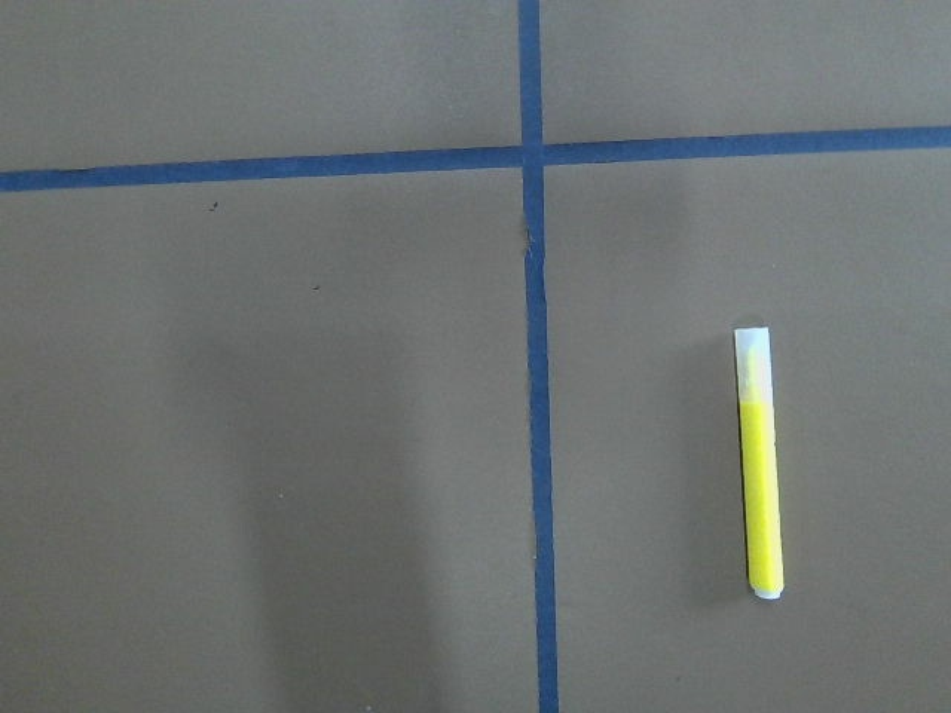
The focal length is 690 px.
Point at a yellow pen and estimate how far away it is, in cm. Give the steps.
Position in the image: (754, 363)
Endpoints: (751, 329), (767, 599)
Span in pixels = sqrt((767 - 751)^2 + (599 - 329)^2) = 270 px
Actual span ≈ 13.3 cm
Depth = focal length * actual span / span in pixels = 690 * 13.3 / 270 = 34.0 cm
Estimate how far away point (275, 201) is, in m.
0.342
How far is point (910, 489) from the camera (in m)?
0.340
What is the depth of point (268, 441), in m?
0.349
